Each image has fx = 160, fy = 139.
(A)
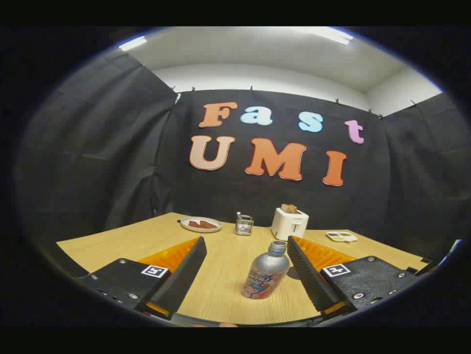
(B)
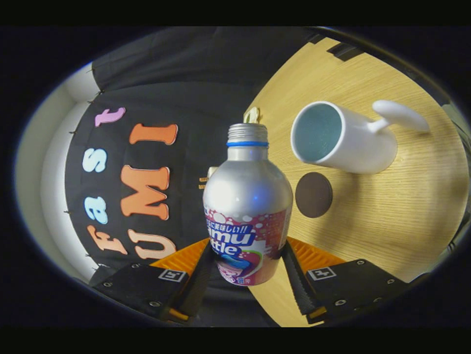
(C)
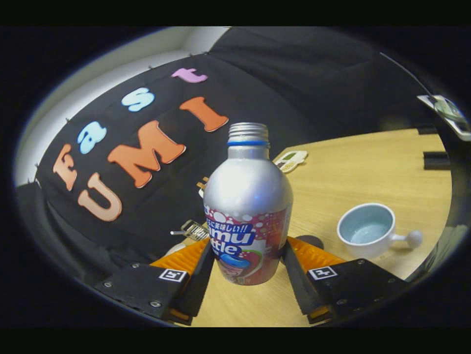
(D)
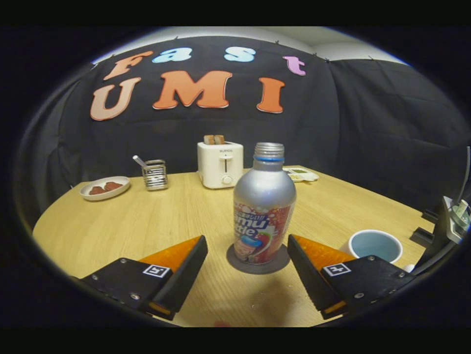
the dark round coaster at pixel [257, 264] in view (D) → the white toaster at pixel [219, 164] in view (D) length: 30 cm.
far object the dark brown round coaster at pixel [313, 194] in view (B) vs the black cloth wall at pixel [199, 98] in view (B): The black cloth wall.
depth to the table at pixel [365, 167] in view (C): 29 cm.
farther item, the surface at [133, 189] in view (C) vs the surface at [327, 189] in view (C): The surface at [133, 189] in view (C).
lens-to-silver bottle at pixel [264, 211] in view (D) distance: 14 cm.
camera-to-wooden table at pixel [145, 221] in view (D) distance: 26 cm.
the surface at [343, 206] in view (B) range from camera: 15 cm.
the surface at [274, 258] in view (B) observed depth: 11 cm.
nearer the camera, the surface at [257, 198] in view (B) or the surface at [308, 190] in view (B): The surface at [257, 198] in view (B).
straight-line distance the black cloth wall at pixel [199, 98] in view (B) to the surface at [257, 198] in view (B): 74 cm.
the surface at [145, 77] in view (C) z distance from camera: 54 cm.
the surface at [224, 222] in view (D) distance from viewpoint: 27 cm.
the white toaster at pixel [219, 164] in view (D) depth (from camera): 42 cm.
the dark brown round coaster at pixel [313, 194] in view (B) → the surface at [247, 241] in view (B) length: 14 cm.
